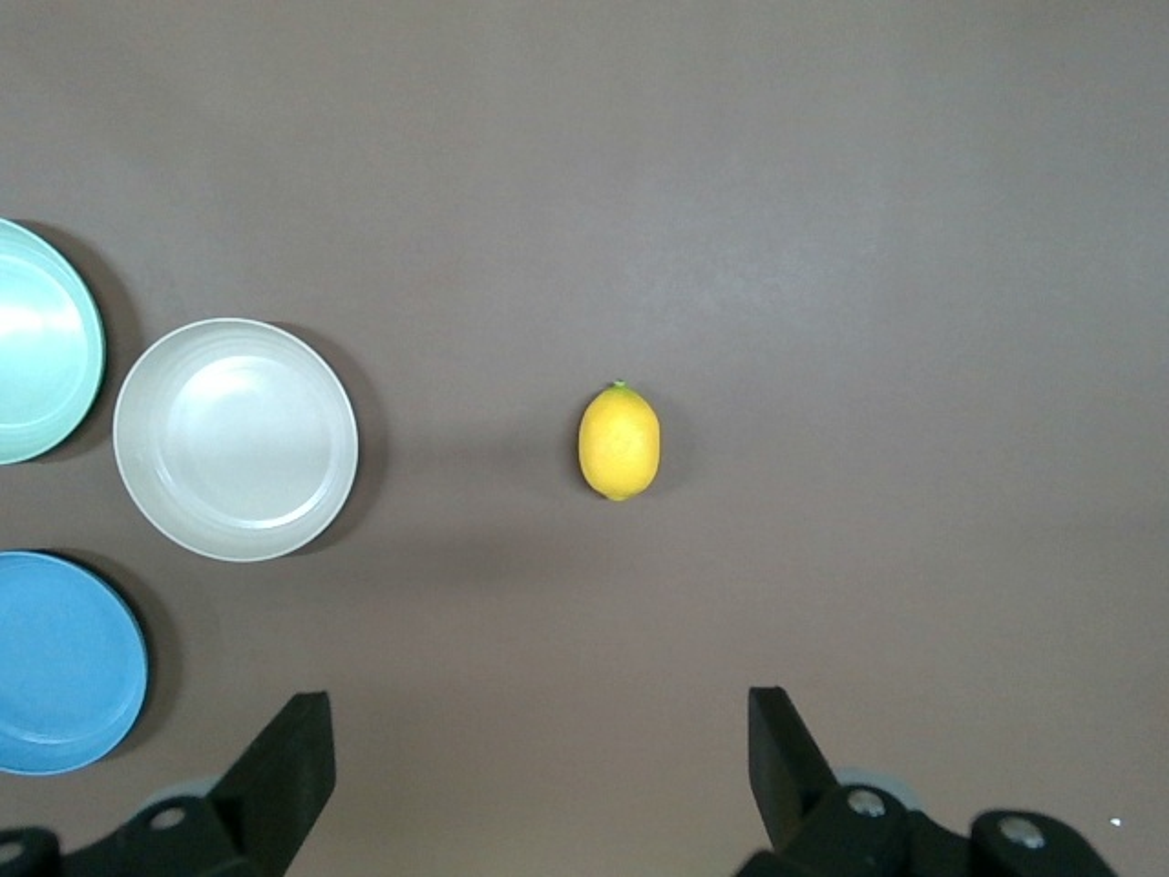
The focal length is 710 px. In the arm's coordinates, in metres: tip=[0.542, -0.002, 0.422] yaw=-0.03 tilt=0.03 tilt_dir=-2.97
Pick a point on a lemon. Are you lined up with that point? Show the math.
Lemon: pixel (618, 446)
Going straight down, the gripper lands at: (584, 458)
Error right in the picture ≈ 0.026 m
Error up in the picture ≈ 0.011 m
Picture right, in the arm's axes = (cos(yaw), sin(yaw)) = (cos(-0.03), sin(-0.03)) = (1.000, -0.030)
Picture up, in the arm's axes = (-sin(yaw), cos(yaw)) = (0.030, 1.000)
Move = error right · picture right + error up · picture up = 0.026 · (1.000, -0.030) + 0.011 · (0.030, 1.000) = (0.026, 0.010) m
New position = tip + move = (0.542, -0.002) + (0.026, 0.010) = (0.568, 0.008) m
Length of the move = √(0.026² + 0.010²) = 0.028 m
Lined up (within 0.02 m)? 0.028 ≥ 0.02, so no
